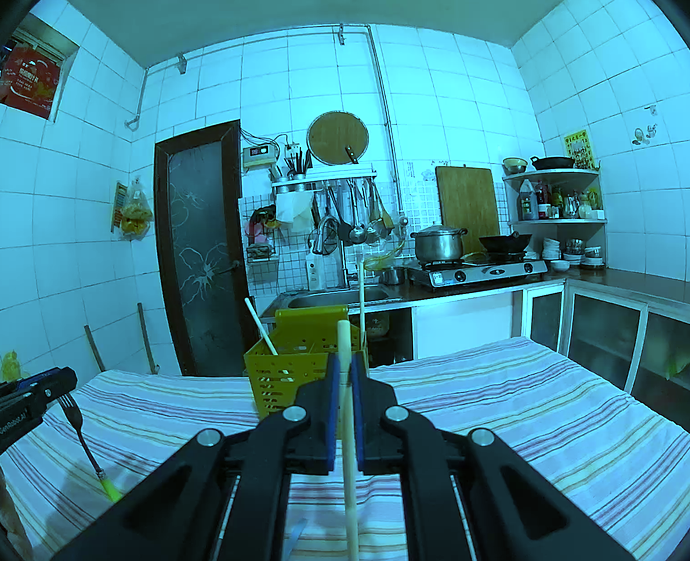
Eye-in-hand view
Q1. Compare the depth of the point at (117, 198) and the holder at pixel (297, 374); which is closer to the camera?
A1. the holder at pixel (297, 374)

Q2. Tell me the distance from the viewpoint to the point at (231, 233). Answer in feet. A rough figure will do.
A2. 5 ft

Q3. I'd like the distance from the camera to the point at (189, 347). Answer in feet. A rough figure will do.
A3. 5 ft

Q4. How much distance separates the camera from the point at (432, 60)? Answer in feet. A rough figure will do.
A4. 5 ft

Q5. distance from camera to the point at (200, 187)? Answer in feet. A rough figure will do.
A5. 5 ft

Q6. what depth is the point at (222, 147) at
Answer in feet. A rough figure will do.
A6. 5 ft

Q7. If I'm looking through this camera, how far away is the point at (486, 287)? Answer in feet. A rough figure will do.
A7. 4 ft

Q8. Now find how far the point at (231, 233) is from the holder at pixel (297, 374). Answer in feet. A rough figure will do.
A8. 5 ft

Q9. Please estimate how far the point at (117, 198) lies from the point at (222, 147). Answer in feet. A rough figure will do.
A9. 3 ft

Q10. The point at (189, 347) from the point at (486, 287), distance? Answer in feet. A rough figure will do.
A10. 6 ft

